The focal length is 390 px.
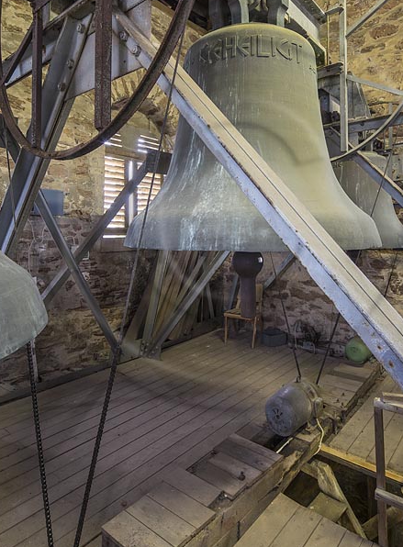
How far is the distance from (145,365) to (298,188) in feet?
12.1

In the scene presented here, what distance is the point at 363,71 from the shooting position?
4.40m

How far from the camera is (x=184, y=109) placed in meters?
1.04

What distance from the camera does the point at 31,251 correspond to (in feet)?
12.8

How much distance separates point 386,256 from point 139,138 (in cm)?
336

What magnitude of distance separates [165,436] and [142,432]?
19cm

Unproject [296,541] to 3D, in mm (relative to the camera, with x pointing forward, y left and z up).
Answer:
(2177, -501, -1341)

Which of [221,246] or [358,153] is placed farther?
[358,153]

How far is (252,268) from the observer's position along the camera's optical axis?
1.52 m

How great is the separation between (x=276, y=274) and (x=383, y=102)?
8.09 feet

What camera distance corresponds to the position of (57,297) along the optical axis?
4245 mm

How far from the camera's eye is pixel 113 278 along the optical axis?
483 cm

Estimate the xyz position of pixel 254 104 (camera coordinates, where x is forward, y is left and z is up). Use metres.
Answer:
(1.43, -0.21, 0.67)

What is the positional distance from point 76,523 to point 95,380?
2009 millimetres

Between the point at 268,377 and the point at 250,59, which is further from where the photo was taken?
the point at 268,377

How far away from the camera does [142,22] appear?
1.14 m

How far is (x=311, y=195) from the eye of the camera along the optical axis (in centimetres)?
136

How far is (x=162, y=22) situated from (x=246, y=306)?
202 inches

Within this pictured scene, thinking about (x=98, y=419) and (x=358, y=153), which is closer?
(x=358, y=153)

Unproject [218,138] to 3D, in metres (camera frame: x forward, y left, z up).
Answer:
(0.95, -0.04, 0.35)

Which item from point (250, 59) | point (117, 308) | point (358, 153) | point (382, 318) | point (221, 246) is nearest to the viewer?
point (382, 318)

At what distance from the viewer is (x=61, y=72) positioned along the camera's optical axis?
1.40 meters

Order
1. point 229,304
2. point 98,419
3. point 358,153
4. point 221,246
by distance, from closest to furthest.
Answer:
point 221,246
point 358,153
point 98,419
point 229,304
